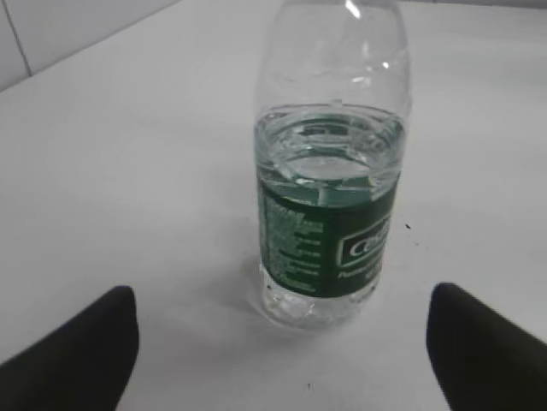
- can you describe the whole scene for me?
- a see-through bottle partly filled with clear liquid stands upright on a plain white surface, and its top is cut off by the edge of the photo. it has a green label with white writing. two blurry dark gripper fingers poke in from the lower left and lower right.
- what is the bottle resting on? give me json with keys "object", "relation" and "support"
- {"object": "bottle", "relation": "on", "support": "white surface"}
- If you stretched a string from the bottle at (x=329, y=170) straight to point (x=40, y=33), how long would it be? Tell me briefly.
- ~0.429 meters
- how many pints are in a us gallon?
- there are 8 pints in a us gallon.
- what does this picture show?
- a clear plastic bottle with a green label stands on a white surface, with two dark gripper fingers at the bottom of the view.
